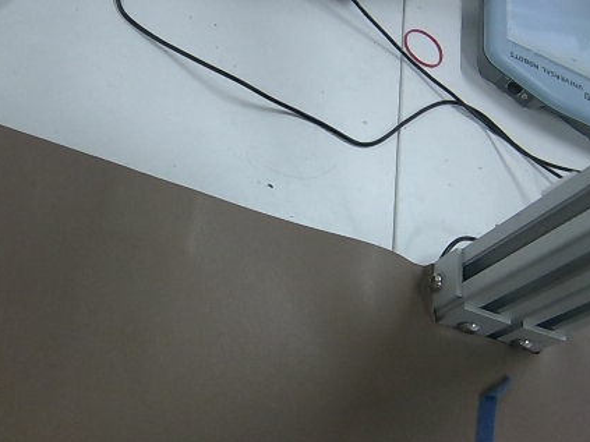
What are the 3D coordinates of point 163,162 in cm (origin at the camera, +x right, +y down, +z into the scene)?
(-8.7, -3.9, 42.8)

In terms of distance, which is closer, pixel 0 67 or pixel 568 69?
pixel 0 67

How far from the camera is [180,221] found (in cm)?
29.5

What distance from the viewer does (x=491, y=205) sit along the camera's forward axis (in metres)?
0.54

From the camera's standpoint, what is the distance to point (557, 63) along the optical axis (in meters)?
0.62

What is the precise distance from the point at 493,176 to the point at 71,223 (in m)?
0.39

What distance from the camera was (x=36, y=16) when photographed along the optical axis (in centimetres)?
43.8

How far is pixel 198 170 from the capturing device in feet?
1.43

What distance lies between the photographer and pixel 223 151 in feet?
1.49

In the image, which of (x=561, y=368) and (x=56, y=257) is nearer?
(x=56, y=257)

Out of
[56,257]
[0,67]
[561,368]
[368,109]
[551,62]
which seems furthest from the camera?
[551,62]

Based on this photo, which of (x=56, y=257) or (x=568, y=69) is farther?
(x=568, y=69)

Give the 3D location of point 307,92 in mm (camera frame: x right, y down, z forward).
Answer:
(10, -101, 510)

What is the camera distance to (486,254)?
0.30 metres

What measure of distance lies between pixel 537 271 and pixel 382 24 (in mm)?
369

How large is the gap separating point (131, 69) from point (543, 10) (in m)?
0.42

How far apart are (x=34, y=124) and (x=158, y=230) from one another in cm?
16.6

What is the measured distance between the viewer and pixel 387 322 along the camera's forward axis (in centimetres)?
31.6

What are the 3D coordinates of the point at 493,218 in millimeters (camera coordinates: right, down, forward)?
(159, -2, 531)

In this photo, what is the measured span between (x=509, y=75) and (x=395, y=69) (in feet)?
0.35

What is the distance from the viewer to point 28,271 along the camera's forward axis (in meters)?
0.26

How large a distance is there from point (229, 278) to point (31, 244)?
0.282 ft

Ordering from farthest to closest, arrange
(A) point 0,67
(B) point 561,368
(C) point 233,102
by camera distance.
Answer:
(C) point 233,102 → (A) point 0,67 → (B) point 561,368
